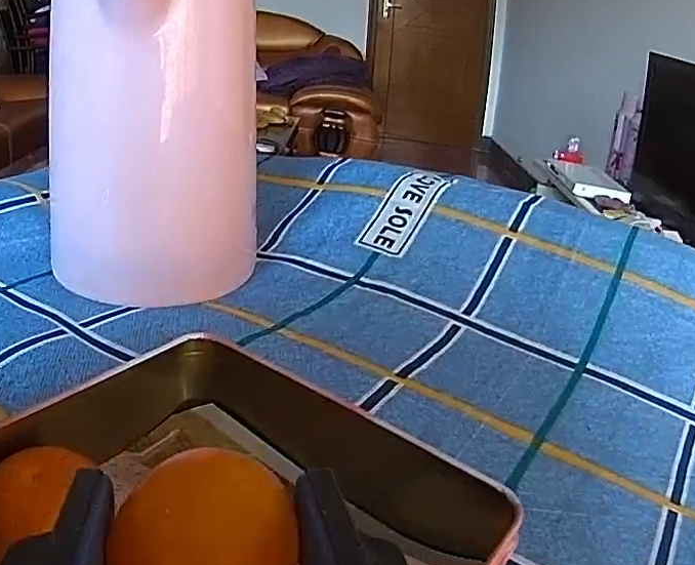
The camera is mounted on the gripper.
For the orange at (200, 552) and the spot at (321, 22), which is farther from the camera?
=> the spot at (321, 22)
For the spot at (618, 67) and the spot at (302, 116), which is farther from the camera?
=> the spot at (302, 116)
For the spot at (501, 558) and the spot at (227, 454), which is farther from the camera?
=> the spot at (501, 558)
